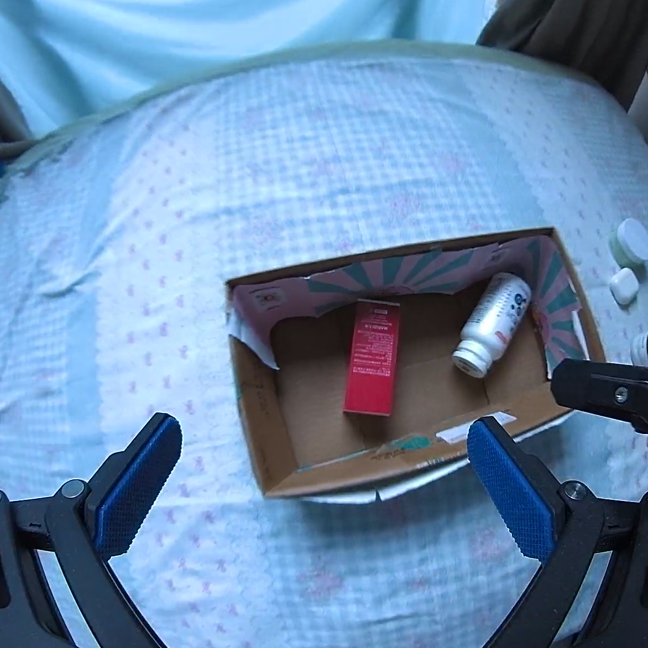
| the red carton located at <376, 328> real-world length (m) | 0.105 |
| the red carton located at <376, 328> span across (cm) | 4.2 |
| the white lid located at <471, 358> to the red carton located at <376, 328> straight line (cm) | 9.6 |
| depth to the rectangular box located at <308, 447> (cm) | 31.7 |
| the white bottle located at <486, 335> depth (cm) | 29.7 |
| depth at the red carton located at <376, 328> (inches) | 12.2 |
